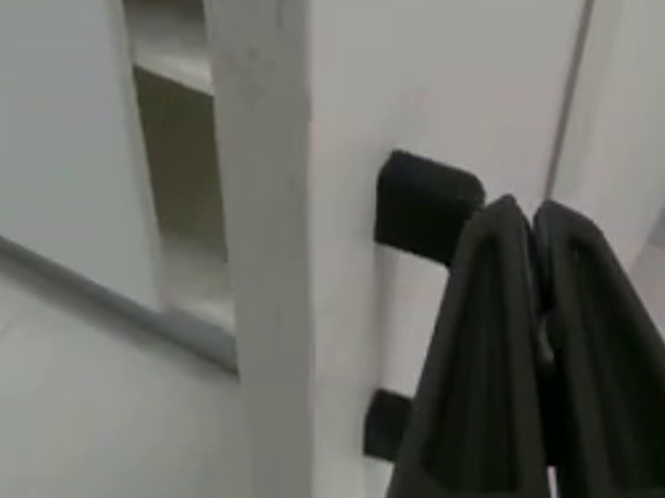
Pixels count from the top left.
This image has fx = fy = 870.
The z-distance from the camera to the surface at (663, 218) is 46.9 inches.
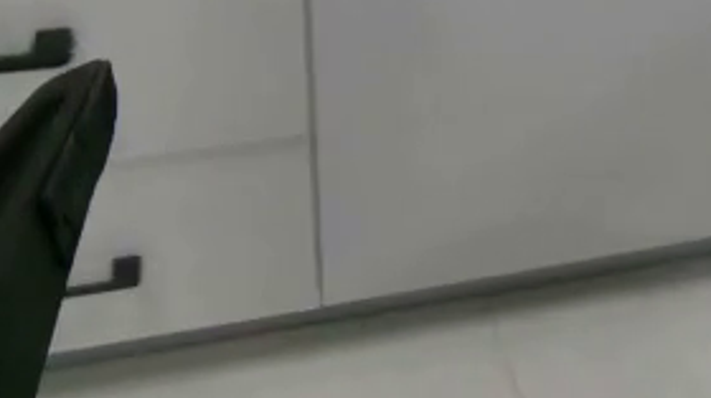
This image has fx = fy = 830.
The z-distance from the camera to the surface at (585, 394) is 30.7 inches.
